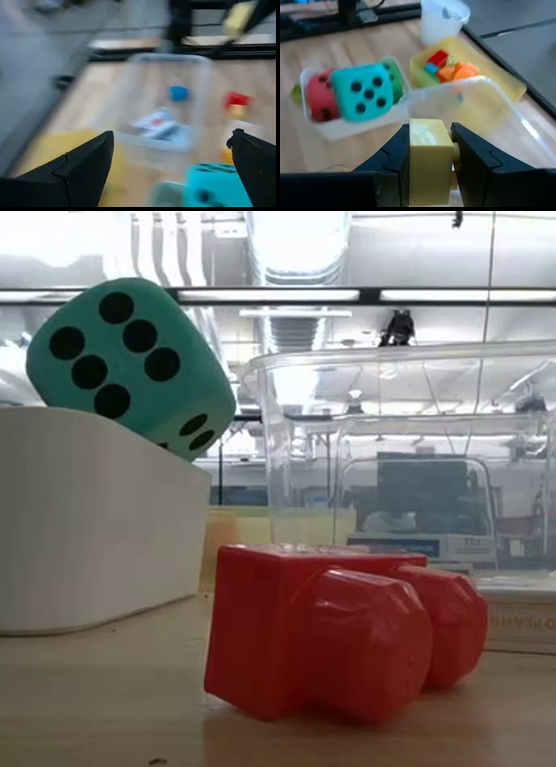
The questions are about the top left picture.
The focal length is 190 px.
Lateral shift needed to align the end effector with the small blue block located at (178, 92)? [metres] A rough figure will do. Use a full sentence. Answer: The left/right gap between the gripper fingers and the small blue block located at (178, 92) measures 0.06 metres to the right.
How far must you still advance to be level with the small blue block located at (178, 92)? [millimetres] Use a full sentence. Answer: The forward offset of the small blue block located at (178, 92) from the gripper's fingertips along the gripper's axis is 418 millimetres.
